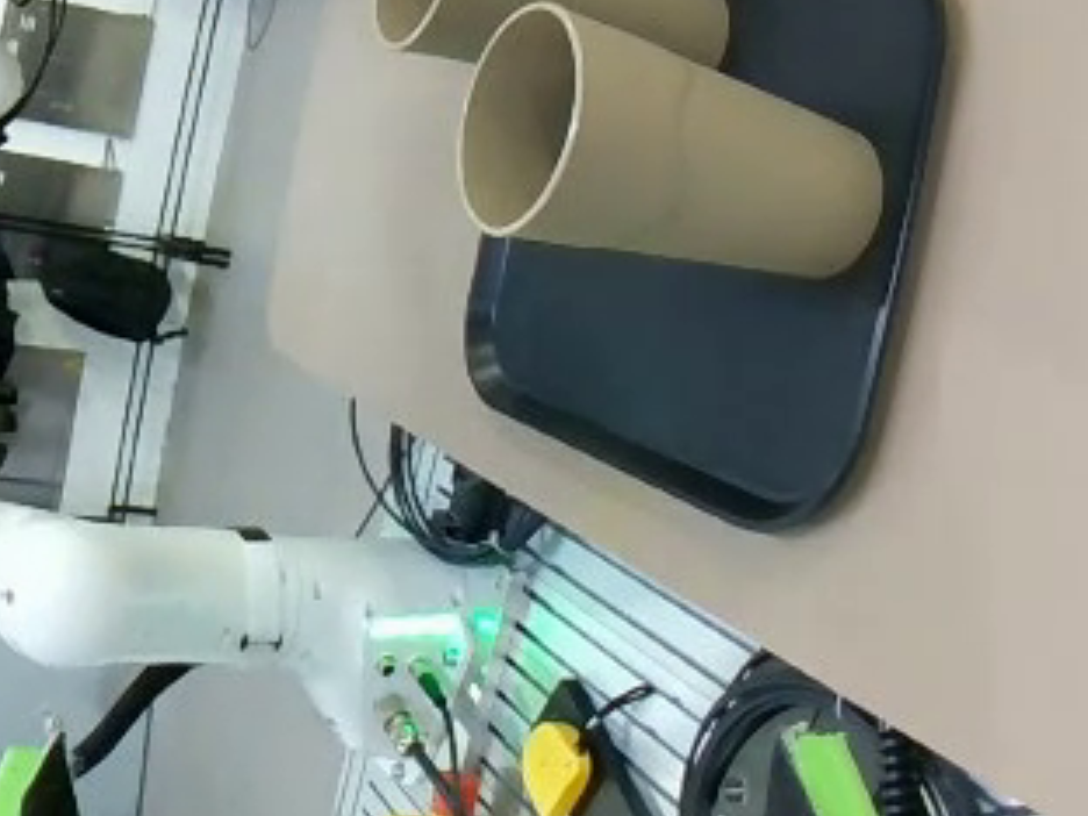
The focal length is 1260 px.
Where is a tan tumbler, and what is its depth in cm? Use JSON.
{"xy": [605, 141], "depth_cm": 41.2}
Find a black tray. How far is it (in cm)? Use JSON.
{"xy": [720, 385], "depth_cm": 57.1}
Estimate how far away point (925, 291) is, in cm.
46.1
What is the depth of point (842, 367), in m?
0.500
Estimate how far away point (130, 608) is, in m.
0.913
